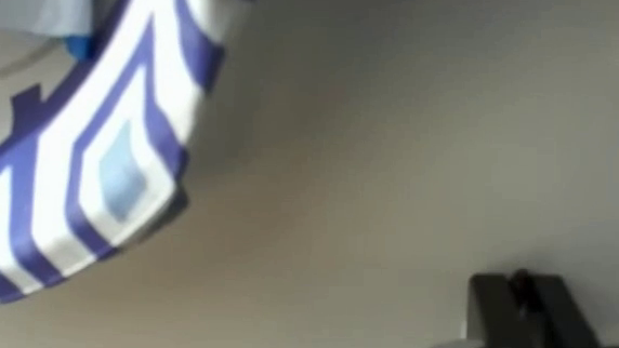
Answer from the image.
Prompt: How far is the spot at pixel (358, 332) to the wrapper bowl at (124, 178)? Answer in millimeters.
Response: about 78 mm

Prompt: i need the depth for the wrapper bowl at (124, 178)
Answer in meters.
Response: about 0.120 m

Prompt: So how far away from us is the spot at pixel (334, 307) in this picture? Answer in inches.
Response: about 6.9 in

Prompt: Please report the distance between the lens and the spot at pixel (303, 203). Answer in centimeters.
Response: about 16.3 cm

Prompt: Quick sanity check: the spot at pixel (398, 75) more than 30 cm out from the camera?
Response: nope

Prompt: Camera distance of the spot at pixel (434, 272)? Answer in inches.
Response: about 6.7 in

